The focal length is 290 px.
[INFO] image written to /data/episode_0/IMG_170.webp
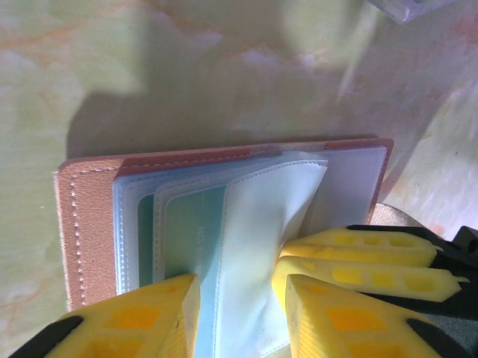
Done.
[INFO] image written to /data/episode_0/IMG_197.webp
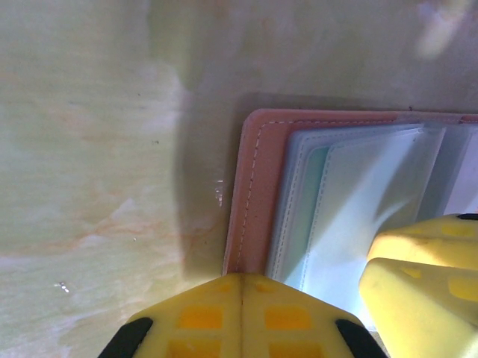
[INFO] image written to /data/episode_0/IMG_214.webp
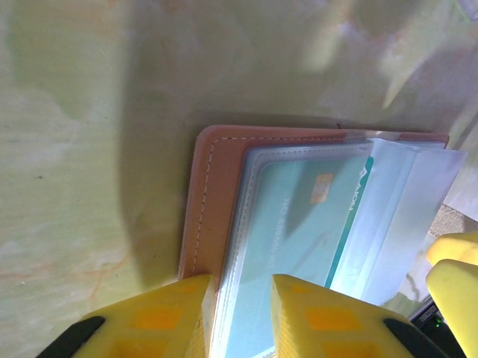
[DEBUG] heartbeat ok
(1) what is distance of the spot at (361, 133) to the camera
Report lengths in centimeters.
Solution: 11.3 cm.
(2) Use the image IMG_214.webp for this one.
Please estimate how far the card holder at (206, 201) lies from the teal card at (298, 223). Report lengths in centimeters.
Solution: 3.7 cm.
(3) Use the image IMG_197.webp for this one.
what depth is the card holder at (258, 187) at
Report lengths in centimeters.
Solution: 8.2 cm.
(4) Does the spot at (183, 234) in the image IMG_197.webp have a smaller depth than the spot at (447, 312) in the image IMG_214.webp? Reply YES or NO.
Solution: YES.
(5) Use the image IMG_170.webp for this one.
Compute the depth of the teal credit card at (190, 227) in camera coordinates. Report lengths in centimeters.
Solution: 8.9 cm.
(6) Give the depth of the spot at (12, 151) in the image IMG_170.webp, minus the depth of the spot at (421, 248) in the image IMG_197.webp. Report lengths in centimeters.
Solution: -4.0 cm.
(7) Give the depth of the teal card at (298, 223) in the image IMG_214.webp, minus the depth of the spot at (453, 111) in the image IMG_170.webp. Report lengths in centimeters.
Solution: -11.1 cm.
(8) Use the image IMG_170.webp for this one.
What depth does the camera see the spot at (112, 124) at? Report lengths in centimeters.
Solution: 7.7 cm.
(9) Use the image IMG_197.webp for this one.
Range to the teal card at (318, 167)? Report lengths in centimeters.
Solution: 8.6 cm.
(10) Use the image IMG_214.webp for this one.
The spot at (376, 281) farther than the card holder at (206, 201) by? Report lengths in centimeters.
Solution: 7.4 cm.
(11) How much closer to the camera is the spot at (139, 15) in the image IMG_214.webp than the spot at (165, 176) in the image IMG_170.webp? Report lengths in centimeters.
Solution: 2.7 cm.
